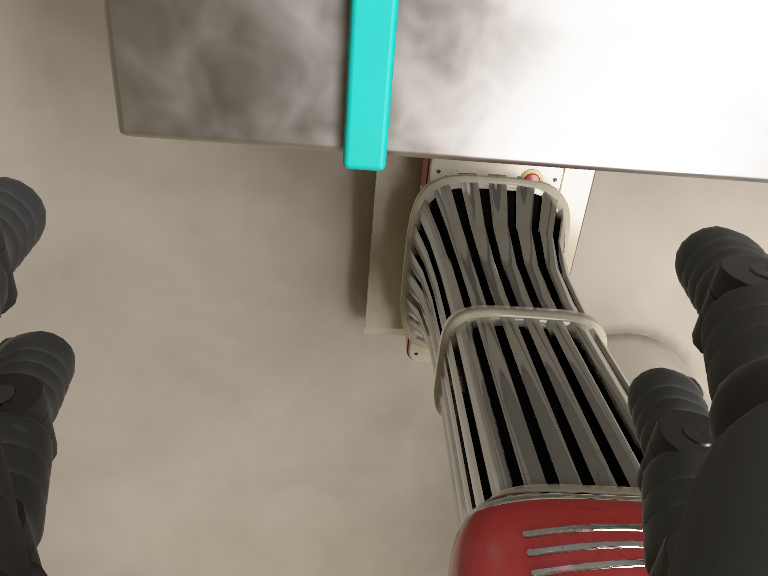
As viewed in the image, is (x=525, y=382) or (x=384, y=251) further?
(x=384, y=251)

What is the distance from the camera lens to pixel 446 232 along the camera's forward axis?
46.15 inches

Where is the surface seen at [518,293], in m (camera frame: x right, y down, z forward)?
(0.220, 0.009, 0.983)

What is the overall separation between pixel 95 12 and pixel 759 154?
128.4 centimetres

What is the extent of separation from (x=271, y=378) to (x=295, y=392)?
8.3 centimetres

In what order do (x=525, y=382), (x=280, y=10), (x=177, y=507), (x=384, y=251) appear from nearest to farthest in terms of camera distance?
(x=280, y=10), (x=525, y=382), (x=384, y=251), (x=177, y=507)

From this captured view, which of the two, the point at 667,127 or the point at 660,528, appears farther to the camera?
the point at 667,127

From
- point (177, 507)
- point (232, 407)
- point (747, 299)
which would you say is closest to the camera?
point (747, 299)

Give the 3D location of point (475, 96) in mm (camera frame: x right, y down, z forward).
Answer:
(83, -174, 544)

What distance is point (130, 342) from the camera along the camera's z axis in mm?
1665

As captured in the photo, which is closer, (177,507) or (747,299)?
(747,299)

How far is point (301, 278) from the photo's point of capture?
1579 mm

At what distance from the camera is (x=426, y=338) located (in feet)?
3.797

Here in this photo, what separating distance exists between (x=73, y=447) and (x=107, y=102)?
3.527 ft

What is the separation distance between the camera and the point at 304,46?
523 mm

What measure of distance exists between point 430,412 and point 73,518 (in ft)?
4.067

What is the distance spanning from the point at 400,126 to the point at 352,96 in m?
0.056

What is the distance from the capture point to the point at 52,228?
4.936 feet

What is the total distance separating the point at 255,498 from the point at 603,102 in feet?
5.751

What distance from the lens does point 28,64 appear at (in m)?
1.324

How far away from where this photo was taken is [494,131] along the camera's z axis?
0.559 m

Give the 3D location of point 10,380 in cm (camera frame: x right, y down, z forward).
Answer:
(-7.5, 1.9, 12.1)

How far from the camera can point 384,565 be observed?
2.111 m
